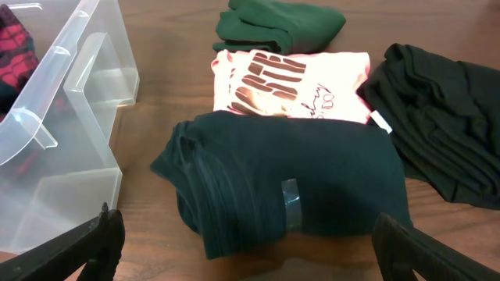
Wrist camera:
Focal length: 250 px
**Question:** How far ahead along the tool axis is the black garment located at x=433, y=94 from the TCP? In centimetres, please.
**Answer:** 16.5 cm.

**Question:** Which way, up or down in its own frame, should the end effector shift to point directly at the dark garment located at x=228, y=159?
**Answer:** Down.

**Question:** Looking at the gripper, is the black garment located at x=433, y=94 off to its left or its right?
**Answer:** Right.

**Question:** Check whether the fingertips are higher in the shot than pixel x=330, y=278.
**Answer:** Yes.

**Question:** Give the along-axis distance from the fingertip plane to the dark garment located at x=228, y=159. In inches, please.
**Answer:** 4.5 in.

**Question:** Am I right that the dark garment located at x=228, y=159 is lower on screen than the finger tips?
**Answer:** No.

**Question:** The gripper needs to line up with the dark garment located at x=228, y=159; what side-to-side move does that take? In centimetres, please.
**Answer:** 1.7 cm left.

